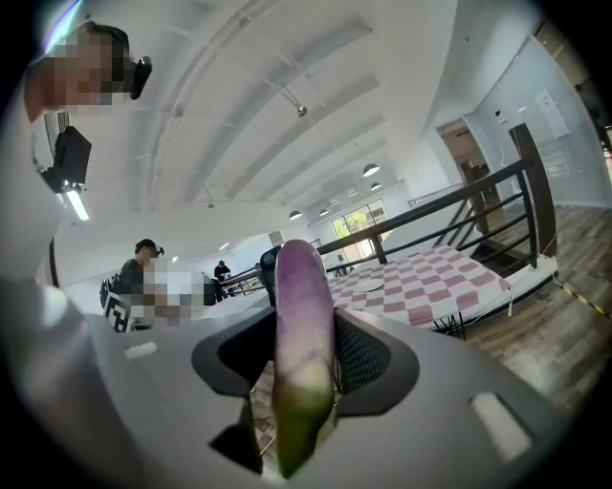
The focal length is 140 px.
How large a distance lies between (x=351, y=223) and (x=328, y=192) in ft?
6.039

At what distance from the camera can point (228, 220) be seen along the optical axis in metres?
4.929

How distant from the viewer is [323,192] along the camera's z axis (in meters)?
6.773

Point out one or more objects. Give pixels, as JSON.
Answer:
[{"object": "eggplant", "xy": [302, 307]}]

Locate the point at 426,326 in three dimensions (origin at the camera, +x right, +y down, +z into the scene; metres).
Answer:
(0.371, 0.264, 0.322)

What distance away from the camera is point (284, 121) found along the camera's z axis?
2.839 m

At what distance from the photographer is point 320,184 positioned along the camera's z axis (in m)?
6.429

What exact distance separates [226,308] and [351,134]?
5382mm

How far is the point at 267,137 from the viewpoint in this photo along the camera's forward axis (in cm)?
310.2

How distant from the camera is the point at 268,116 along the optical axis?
2.541m

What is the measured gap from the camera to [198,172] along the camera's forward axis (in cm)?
302.6

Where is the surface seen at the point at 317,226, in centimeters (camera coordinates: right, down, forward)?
(63.6, -62.5, 702.2)

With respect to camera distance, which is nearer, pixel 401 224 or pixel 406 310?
pixel 406 310

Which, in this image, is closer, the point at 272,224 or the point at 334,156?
the point at 334,156

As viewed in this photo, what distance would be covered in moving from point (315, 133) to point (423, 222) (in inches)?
137.21

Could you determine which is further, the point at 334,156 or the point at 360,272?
the point at 334,156

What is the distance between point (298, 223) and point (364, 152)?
4.240 m

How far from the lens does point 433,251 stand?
0.745 m
